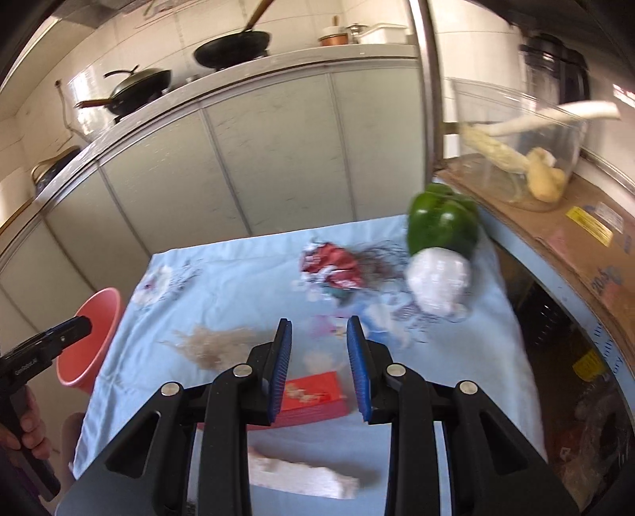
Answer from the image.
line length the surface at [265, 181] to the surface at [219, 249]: 47.3 cm.
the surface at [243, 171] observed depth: 70.9 cm.
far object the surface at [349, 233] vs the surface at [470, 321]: The surface at [349, 233].
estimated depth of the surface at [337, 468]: 13.5 cm.
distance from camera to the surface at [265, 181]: 75.6 cm.
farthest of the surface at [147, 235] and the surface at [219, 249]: The surface at [147, 235].
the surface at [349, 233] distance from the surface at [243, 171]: 54.2 cm.
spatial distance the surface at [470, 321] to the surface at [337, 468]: 17.6 cm.
